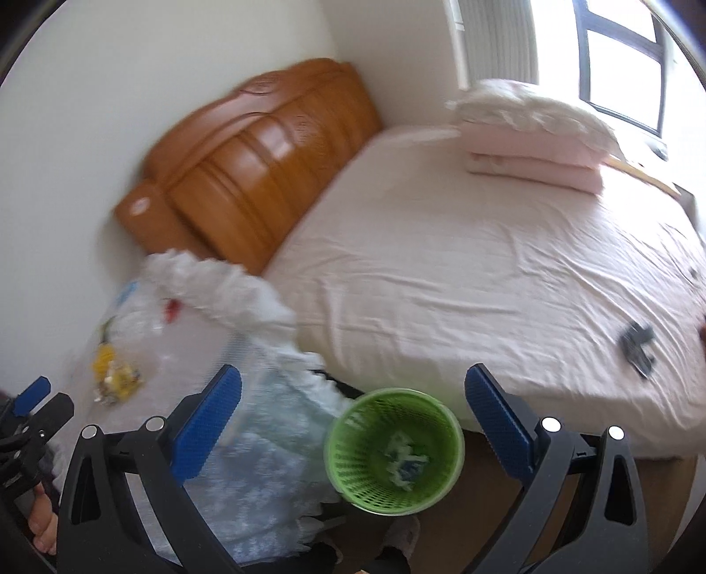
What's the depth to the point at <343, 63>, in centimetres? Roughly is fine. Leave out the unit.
117
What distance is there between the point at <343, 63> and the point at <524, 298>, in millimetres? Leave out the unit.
1530
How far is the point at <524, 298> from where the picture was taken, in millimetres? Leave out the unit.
596
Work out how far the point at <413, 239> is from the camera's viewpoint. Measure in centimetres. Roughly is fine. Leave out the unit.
82
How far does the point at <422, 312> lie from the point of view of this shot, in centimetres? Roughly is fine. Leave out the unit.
66
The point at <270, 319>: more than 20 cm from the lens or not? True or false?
true
